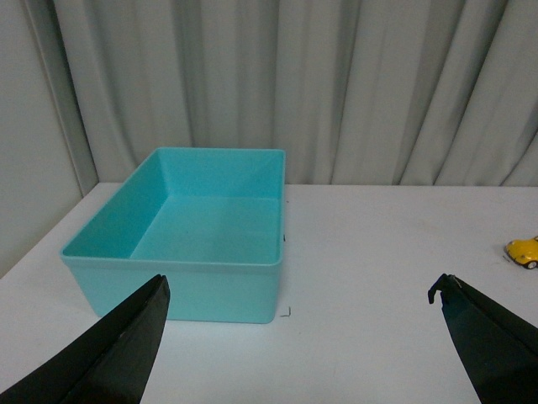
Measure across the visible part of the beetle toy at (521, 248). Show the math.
Actual span ≈ 4.0 cm
Endpoints: (521, 239), (521, 265)
Span in pixels = 265 - 239 = 26 px
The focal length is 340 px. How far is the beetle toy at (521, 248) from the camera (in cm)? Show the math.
Depth = focal length × actual span / span in pixels = 340 × 4.0 / 26 = 52.3 cm
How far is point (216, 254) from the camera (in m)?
0.508
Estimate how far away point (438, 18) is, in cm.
52.6
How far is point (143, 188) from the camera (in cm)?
55.0
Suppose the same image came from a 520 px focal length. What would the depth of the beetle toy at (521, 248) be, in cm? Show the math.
Depth = focal length × actual span / span in pixels = 520 × 4.0 / 26 = 80.0 cm
